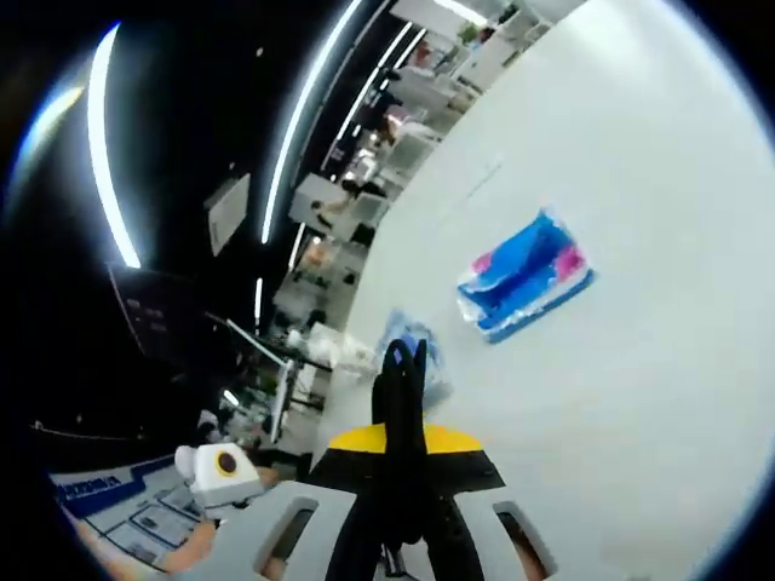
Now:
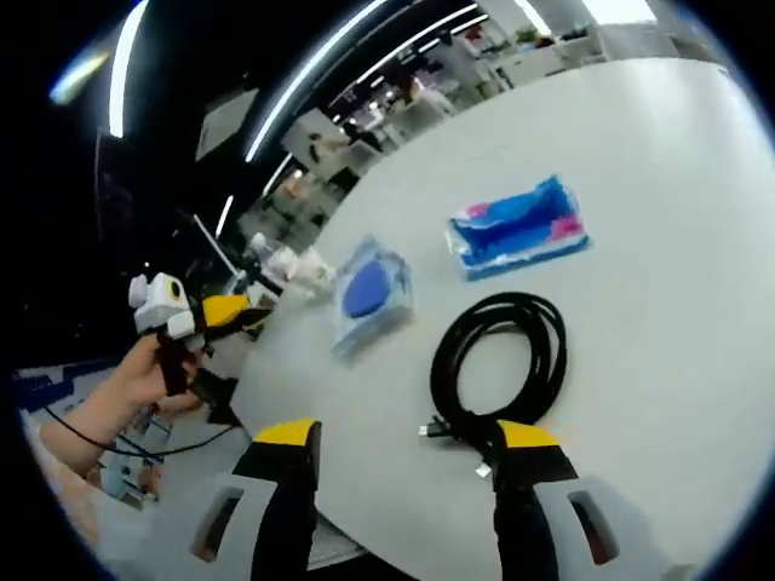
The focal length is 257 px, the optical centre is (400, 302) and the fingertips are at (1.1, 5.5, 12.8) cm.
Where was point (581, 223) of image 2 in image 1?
[582, 254]
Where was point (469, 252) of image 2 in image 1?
[483, 315]
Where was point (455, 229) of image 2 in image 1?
[465, 296]
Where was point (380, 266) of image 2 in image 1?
[412, 340]
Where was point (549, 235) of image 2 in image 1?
[554, 276]
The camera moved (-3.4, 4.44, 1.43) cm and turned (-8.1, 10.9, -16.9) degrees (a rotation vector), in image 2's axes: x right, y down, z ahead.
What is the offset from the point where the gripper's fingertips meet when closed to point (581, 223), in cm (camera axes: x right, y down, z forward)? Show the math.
In image 1: (582, 254)
Lens distortion: too large to triangulate
Depth by eye: about 17.5 cm
Right of the camera: about 15.8 cm
Down from the camera: about -6.9 cm
From the fingertips = (right, down, depth) - fingertips = (15.8, -6.9, 17.5) - (1.1, 5.5, 12.8) = (14.7, -12.4, 4.7) cm
Between the fingers? no
